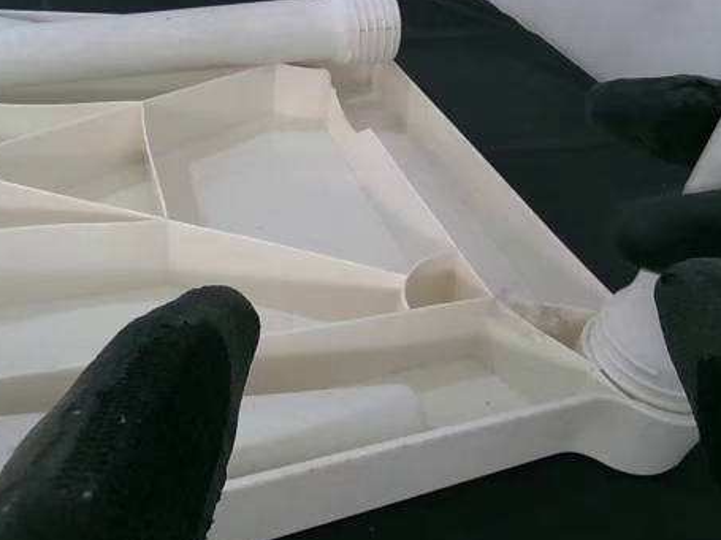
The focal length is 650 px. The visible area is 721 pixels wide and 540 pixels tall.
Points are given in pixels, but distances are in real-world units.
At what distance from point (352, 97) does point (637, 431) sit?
27.5cm

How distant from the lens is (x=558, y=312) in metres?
0.247

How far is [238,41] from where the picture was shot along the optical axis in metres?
0.371

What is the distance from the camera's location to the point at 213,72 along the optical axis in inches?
14.80

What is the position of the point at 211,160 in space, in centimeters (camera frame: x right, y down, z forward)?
(-7.8, -5.8, 34.1)

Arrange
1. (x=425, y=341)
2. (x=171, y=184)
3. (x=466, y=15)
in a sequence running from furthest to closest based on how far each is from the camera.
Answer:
(x=466, y=15)
(x=171, y=184)
(x=425, y=341)

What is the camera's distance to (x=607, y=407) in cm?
22.6

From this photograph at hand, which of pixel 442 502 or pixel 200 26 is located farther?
pixel 200 26

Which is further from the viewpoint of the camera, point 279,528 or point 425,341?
point 425,341

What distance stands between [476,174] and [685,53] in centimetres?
30.8

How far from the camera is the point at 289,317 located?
0.261 metres

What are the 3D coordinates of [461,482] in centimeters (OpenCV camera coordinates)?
(3.4, 7.2, 21.9)

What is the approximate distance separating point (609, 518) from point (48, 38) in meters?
0.340

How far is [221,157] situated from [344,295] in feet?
0.430

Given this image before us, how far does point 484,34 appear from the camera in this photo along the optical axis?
0.613 metres

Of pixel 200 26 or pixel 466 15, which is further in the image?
pixel 466 15

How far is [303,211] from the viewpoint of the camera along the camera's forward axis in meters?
0.320

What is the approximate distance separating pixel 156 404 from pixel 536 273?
24.0 cm

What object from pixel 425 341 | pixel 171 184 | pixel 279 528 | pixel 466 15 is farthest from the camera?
pixel 466 15

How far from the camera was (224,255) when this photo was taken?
264 mm

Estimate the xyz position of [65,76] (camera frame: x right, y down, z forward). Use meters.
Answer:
(-0.153, -0.100, 0.339)

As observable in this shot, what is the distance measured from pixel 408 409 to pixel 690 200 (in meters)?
0.117

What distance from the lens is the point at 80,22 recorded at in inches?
13.56
